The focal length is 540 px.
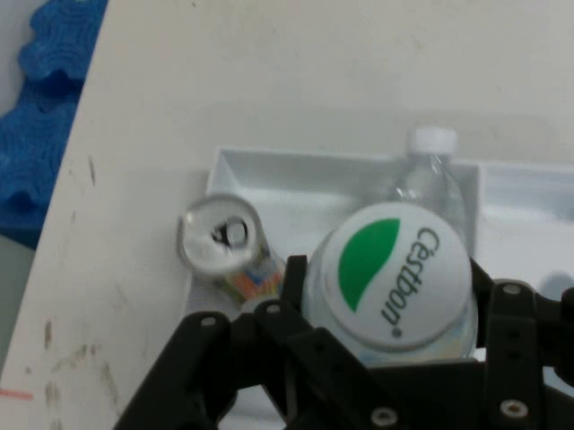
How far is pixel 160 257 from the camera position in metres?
0.475

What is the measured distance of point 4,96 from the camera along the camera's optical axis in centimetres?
67.1

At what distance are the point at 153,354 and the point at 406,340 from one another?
0.344 meters

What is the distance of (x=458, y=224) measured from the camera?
0.369m

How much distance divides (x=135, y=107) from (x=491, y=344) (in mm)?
484

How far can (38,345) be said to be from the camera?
465mm

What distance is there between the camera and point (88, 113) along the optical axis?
54.5 cm

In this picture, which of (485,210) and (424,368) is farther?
(485,210)

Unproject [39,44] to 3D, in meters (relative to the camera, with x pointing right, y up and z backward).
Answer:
(-0.299, 0.206, -0.661)

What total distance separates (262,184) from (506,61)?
0.819ft

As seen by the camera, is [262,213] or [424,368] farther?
[262,213]

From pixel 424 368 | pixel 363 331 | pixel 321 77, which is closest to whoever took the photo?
pixel 424 368

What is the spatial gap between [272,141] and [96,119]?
0.594 ft

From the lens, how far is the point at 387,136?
483 mm

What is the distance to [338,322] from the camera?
149mm

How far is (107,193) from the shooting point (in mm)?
507

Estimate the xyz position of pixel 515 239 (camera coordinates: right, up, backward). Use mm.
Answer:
(177, -20, -426)

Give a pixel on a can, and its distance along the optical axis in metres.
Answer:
(221, 240), 0.324 metres
